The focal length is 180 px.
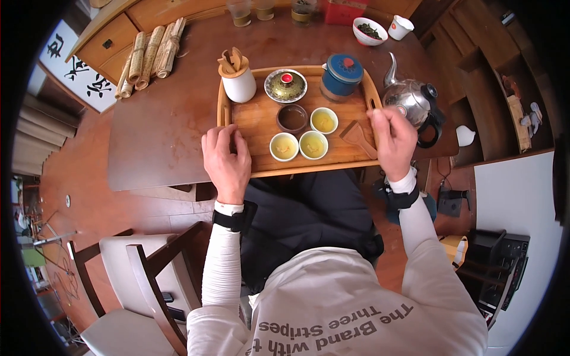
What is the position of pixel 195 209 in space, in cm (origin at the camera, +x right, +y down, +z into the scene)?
(-57.3, 17.9, 100.1)

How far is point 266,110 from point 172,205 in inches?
37.21

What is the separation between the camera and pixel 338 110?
39.5 centimetres

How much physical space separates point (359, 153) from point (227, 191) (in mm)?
289

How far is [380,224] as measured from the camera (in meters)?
0.964

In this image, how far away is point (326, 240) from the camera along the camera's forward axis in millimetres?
444

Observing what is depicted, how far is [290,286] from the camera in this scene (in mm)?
314

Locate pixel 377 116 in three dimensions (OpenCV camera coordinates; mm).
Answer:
(131, -94, 237)

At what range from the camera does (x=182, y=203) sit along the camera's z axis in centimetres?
99.1

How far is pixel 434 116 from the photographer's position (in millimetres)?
272

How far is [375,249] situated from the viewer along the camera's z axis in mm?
493

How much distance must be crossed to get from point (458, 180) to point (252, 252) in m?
1.935

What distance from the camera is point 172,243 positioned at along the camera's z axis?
615 millimetres

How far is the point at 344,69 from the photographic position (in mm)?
286

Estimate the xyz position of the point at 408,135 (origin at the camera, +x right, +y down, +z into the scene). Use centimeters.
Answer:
(17.4, -6.5, 21.9)
